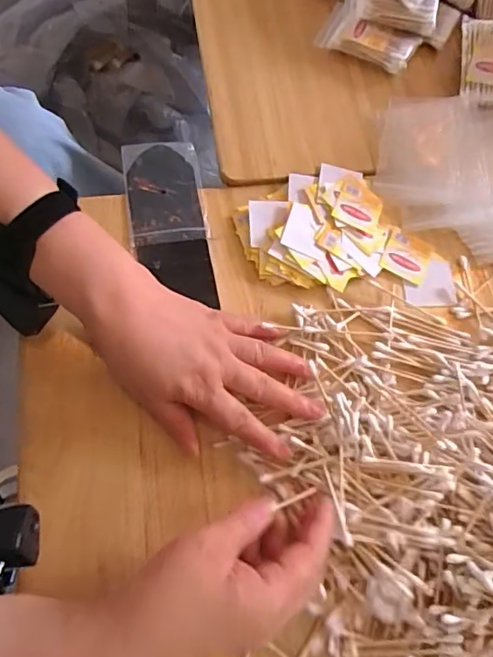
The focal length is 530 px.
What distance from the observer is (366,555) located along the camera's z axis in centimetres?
37.2

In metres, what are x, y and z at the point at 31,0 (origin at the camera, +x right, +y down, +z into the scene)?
(-0.426, -0.649, 0.952)

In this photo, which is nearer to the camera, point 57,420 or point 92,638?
point 92,638

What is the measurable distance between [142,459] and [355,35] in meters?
0.434

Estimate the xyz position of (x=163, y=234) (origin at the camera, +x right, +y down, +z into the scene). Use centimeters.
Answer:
(-7.0, -8.1, 43.7)

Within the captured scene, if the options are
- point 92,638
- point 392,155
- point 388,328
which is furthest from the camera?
point 392,155

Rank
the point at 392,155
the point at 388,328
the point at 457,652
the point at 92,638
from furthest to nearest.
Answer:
the point at 392,155, the point at 388,328, the point at 457,652, the point at 92,638

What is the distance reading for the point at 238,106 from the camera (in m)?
0.489

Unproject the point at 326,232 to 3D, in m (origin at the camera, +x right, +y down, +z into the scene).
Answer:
(0.067, -0.082, 0.443)

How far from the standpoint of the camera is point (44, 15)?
888 millimetres

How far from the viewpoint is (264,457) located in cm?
39.9

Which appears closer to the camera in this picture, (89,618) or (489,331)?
(89,618)

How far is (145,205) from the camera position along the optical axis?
0.444m

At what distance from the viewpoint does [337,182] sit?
46.1 centimetres

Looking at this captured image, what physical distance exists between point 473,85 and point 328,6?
0.168 m

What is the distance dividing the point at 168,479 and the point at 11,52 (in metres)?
0.807

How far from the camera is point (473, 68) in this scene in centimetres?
48.4

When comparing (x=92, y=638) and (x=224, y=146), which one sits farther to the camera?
(x=224, y=146)

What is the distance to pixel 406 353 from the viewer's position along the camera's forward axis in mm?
431

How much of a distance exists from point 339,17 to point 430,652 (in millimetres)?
526

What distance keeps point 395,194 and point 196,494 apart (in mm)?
300

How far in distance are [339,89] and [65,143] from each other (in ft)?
0.894

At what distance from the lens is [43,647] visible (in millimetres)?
289
